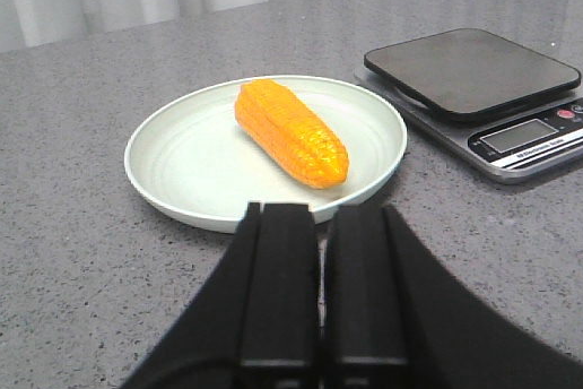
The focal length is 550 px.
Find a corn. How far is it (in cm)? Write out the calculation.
Position in the image: (270, 112)
Edge pixels: (270, 156), (313, 113)
Apparent size = √((313 − 270)² + (156 − 113)²) = 61 px
Actual size ≈ 4.3 cm
Distance from the camera = focal length × actual size / apparent size = 550 × 4.3 / 61 = 38.8 cm
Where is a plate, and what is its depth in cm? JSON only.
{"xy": [192, 162], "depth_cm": 40.9}
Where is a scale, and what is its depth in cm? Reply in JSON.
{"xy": [511, 109], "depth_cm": 41.1}
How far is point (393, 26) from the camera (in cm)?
67.5
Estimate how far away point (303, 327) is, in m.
0.078
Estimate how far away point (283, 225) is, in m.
0.104
